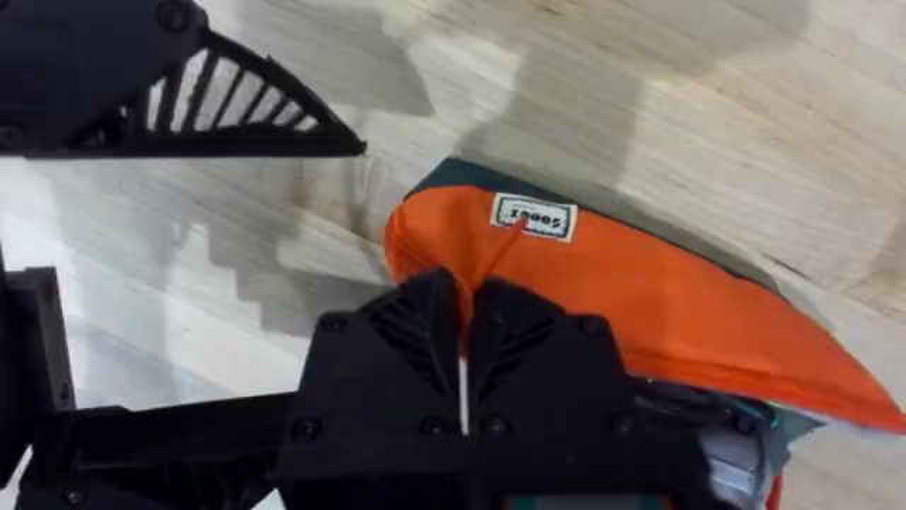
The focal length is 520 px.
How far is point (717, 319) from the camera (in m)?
0.211
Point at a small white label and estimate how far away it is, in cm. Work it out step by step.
Location: (534, 220)
Opposite edges: (491, 209), (573, 224)
Size in the image = √((573 - 491)² + (224 - 209)²) = 83 px
Actual size ≈ 3.5 cm
Distance from the camera = focal length × actual size / size in the image = 520 × 3.5 / 83 = 21.9 cm
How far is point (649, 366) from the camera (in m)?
0.205
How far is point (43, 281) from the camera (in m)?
0.167
